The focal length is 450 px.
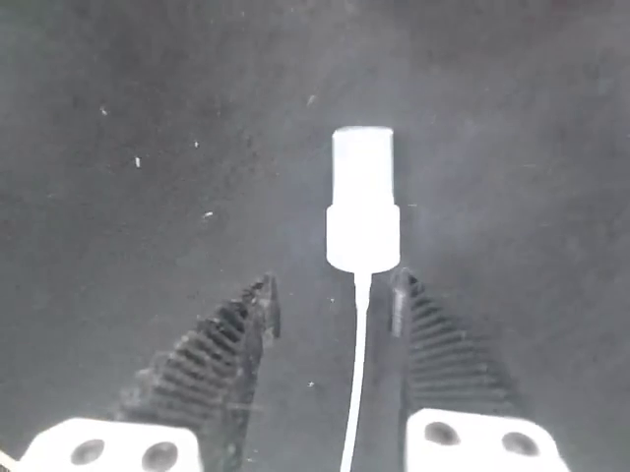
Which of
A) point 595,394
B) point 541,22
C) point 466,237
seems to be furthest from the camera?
point 595,394

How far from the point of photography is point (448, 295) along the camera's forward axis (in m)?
0.17

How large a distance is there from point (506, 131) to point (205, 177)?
3.97 inches

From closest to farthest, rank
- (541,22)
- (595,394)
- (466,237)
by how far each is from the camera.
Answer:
(541,22) → (466,237) → (595,394)

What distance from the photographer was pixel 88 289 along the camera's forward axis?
163 mm

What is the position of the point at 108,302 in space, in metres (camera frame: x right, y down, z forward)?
(-0.073, 0.026, 0.165)

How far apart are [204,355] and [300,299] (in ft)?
0.23

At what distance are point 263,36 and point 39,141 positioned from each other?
8.0 cm

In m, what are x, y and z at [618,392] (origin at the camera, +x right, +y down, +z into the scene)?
(0.128, 0.067, 0.184)

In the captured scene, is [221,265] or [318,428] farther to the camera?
[318,428]

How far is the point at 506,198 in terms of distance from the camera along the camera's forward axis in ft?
0.51

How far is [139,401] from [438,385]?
0.06 meters

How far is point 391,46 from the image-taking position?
13.8 centimetres

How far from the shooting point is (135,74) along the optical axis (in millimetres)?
139

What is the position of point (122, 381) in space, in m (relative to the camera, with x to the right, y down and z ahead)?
(-0.073, 0.059, 0.177)

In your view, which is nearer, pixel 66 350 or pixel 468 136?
pixel 468 136

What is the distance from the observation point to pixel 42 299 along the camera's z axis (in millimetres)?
164

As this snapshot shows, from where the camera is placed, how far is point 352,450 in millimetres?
191

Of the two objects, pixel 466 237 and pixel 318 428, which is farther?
pixel 318 428

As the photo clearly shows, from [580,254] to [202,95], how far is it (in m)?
0.14

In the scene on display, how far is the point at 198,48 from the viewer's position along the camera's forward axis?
0.14m

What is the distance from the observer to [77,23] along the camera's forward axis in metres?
0.13

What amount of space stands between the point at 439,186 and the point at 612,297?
8.2cm
